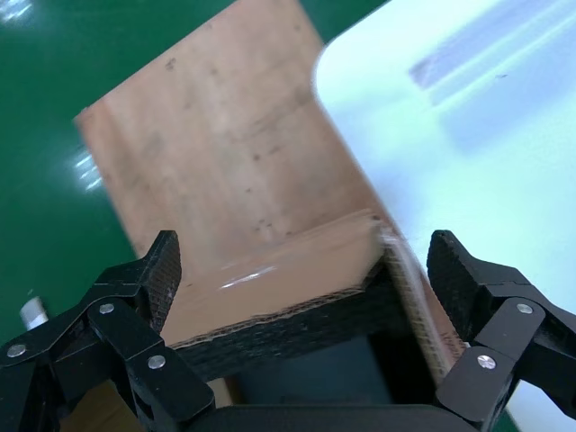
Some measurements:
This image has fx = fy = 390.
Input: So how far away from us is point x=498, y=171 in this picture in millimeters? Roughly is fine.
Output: 354 millimeters
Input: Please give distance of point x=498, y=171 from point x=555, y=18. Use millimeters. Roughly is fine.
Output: 137 millimeters
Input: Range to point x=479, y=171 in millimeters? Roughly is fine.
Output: 355 millimeters
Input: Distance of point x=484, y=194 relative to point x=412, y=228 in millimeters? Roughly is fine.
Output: 69 millimeters
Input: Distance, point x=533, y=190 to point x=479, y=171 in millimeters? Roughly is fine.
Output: 49 millimeters
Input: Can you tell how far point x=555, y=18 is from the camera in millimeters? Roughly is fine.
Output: 344 millimeters
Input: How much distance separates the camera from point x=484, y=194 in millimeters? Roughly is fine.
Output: 356 millimeters
